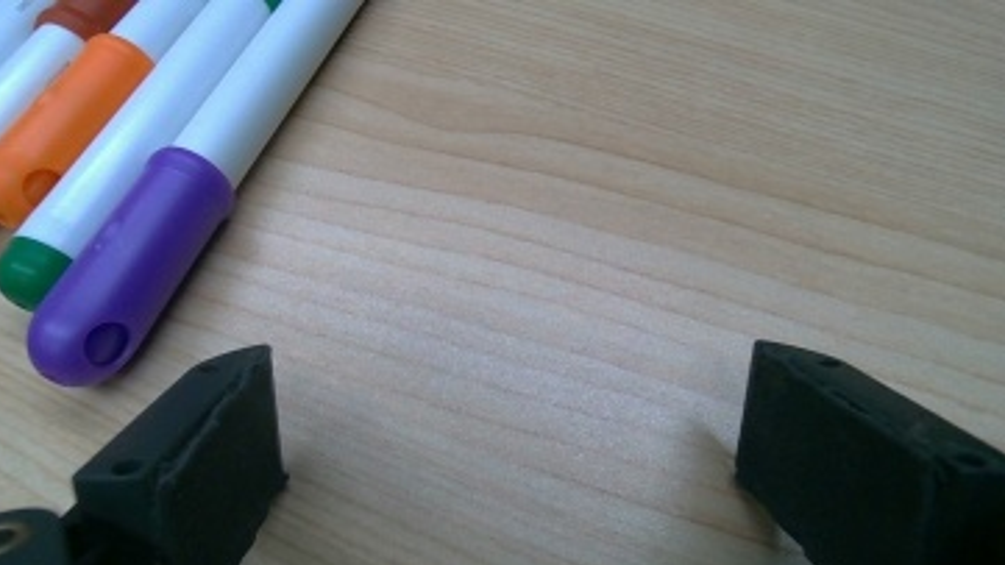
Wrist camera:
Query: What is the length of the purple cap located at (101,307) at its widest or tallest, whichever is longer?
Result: 4.6 centimetres
